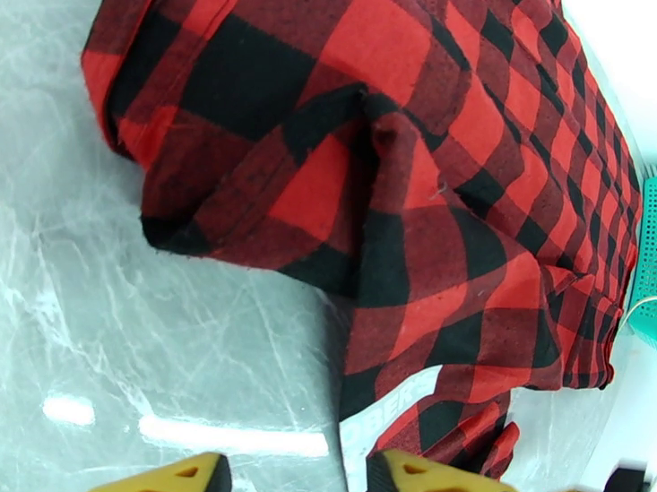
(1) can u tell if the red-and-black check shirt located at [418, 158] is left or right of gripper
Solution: right
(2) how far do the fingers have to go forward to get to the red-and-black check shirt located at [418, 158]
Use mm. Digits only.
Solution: 81
